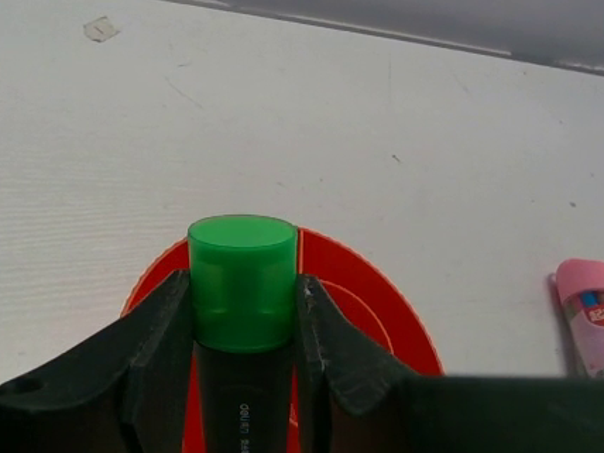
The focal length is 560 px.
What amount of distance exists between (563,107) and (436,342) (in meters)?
0.419

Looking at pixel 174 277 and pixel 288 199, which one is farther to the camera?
pixel 288 199

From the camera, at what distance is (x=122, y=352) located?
89 millimetres

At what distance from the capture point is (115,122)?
381 mm

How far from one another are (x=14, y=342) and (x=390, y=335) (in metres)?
0.188

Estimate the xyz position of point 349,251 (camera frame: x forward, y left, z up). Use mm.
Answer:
(270, -22, -12)

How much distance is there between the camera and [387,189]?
1.502 ft

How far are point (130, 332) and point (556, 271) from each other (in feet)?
1.457

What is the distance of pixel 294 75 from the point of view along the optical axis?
49.3cm

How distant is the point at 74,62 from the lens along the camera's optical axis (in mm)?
396

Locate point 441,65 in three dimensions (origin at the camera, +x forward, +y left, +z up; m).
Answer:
(0.610, -0.150, 0.175)

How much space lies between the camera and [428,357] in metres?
0.258

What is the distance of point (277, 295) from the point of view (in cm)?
12.9

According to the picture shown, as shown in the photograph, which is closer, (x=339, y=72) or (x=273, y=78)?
(x=273, y=78)

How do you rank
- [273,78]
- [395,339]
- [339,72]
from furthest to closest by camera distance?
1. [339,72]
2. [273,78]
3. [395,339]

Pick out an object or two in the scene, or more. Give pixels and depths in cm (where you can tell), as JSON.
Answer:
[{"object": "round red-orange container", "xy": [367, 302]}, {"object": "green cap", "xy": [242, 302], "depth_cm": 12.5}]

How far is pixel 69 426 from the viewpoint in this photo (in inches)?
2.14

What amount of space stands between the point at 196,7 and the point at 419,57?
24.7cm
